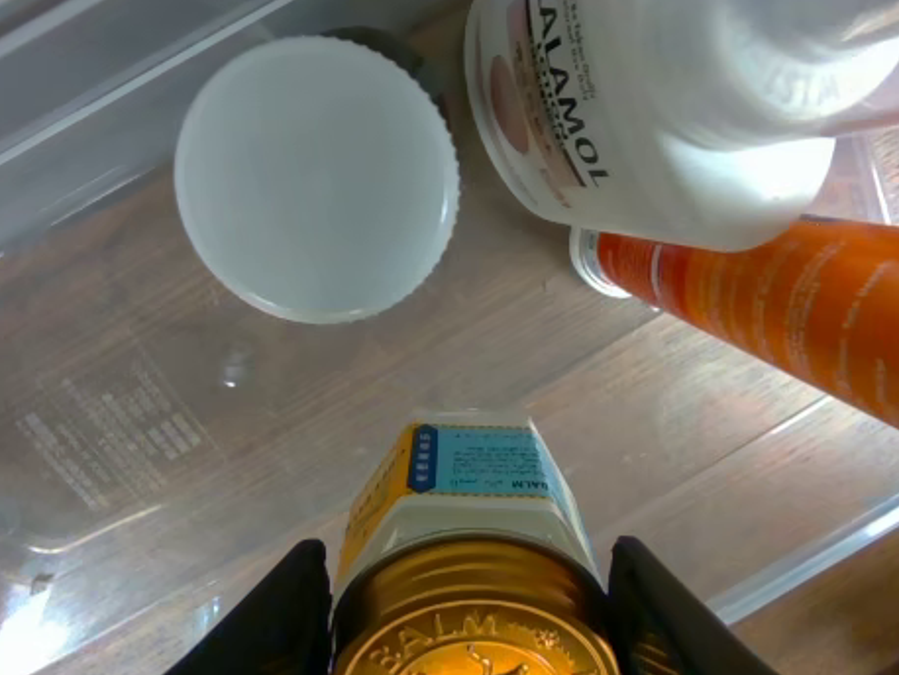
If a flashlight at the white bottle at (656, 99) were aimed straight at the white cap at (315, 161), which way across the photo would its beam point, right or left?
left
In a camera frame with z pointing forward, is the z-offset from the gold lid at (468, 621) to the white cap at (315, 161) positive or negative?
positive
Taking x as the pixel column, increasing rightward, which object would argmax over x return: the white bottle at (656, 99) or the white cap at (315, 161)?
the white bottle
